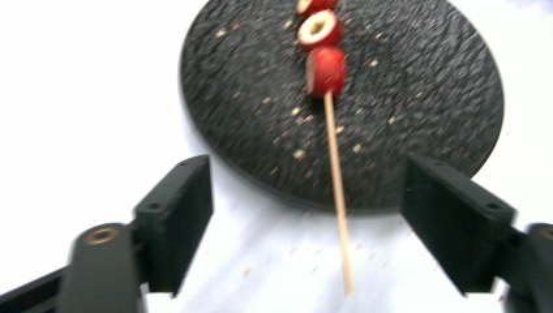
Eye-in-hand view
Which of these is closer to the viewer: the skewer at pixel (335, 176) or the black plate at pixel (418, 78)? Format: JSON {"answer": "skewer"}
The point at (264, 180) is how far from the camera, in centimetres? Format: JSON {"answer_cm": 14.7}
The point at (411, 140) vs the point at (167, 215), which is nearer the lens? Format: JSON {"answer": "point at (167, 215)"}
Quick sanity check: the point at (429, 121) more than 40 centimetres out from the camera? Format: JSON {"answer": false}
